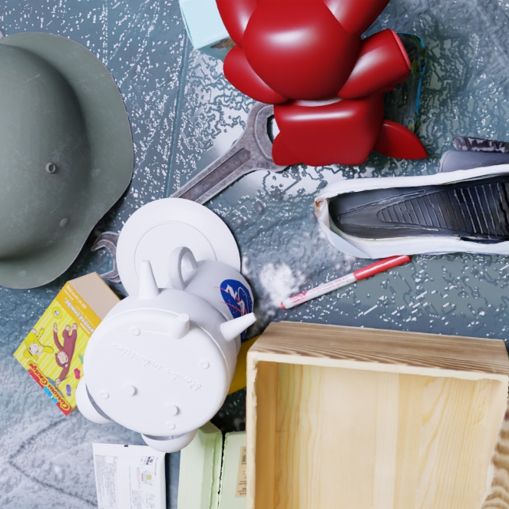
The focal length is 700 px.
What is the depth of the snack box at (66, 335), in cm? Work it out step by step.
Endpoints: (111, 289), (40, 387)
Real span ≈ 12.8 cm
Span in pixels = √((111 − 40)² + (387 − 289)²) = 121 px
Distance from the camera = focal length × real span / span in pixels = 700 × 12.8 / 121 = 74.0 cm
